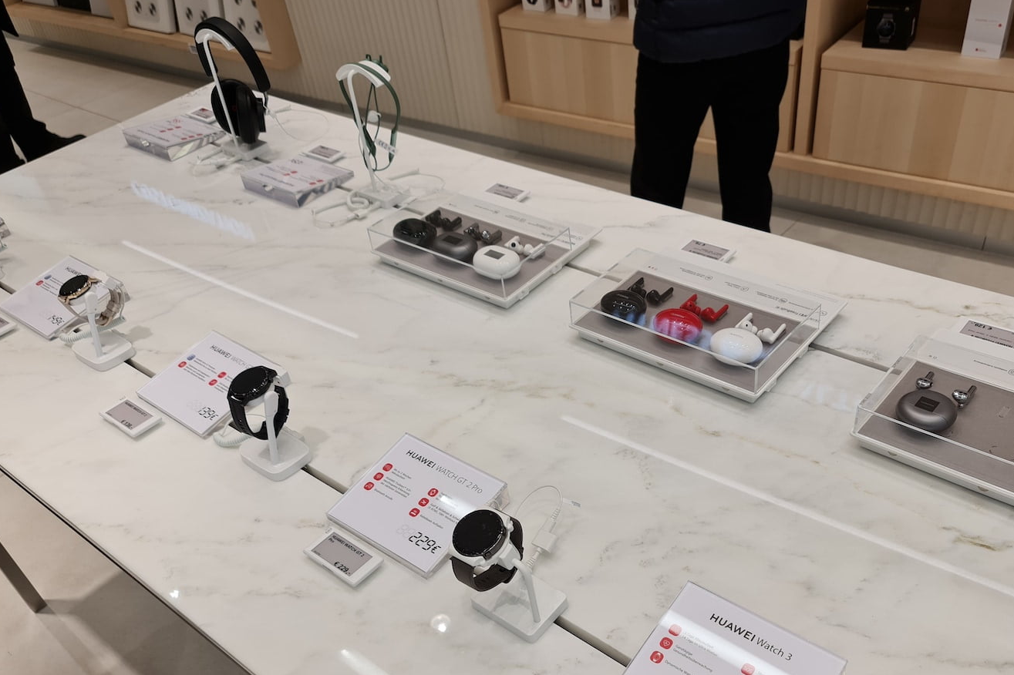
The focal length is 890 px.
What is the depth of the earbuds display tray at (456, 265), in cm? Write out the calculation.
Edges: (369, 238), (597, 231)
Real size ≈ 32.7 cm
Size in pixels = √((597 − 369)² + (238 − 231)²) = 228 px
Distance from the camera = focal length × real size / size in pixels = 890 × 32.7 / 228 = 127.6 cm
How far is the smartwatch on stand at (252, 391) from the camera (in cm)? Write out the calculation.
Edges: (259, 365), (259, 439)
Real size ≈ 8.2 cm
Size in pixels = 439 − 365 = 74 px
Distance from the camera = focal length × real size / size in pixels = 890 × 8.2 / 74 = 98.6 cm
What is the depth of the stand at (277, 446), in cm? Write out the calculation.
Edges: (262, 396), (302, 468)
Real size ≈ 9.1 cm
Size in pixels = √((302 − 262)² + (468 − 396)²) = 82 px
Distance from the camera = focal length × real size / size in pixels = 890 × 9.1 / 82 = 98.8 cm
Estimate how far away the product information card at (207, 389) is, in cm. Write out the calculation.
Edges: (137, 395), (289, 379)
Real size ≈ 18.9 cm
Size in pixels = √((289 − 137)² + (395 − 379)²) = 153 px
Distance from the camera = focal length × real size / size in pixels = 890 × 18.9 / 153 = 109.9 cm
